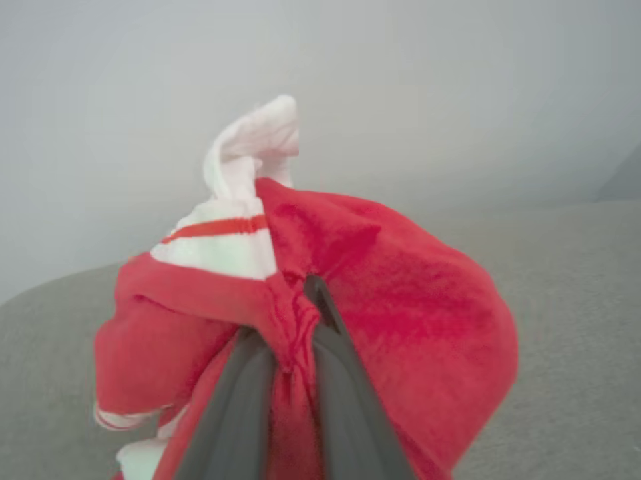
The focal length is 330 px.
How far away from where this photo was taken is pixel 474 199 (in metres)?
0.564

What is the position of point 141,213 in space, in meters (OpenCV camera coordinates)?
(-0.254, -0.039, 0.449)

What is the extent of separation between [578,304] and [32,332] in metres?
0.440

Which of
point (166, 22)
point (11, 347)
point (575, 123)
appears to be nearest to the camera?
point (11, 347)

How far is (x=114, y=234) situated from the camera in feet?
1.527

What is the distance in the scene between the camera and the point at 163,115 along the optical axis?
36.3 cm

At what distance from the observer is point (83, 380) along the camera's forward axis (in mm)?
206

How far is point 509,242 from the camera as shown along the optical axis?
0.329m

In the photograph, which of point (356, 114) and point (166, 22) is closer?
point (166, 22)

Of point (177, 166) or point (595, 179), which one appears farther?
point (595, 179)

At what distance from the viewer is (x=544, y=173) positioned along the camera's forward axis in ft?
1.818

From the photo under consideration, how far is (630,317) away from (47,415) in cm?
44.2

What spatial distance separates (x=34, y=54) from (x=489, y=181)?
0.605m

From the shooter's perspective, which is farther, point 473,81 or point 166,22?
point 473,81

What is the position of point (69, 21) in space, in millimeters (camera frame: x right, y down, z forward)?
(-231, -203, 284)

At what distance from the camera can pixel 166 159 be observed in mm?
402

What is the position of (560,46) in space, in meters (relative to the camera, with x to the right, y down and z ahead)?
(0.285, -0.231, 0.402)

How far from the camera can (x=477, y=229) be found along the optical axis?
1.120ft

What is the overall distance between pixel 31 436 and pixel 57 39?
341 millimetres

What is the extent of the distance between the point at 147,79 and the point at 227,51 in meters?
0.089

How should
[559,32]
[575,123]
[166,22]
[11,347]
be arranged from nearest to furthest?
[11,347]
[166,22]
[559,32]
[575,123]

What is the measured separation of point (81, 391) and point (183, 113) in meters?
0.297

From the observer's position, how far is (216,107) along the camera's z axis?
37.0 centimetres
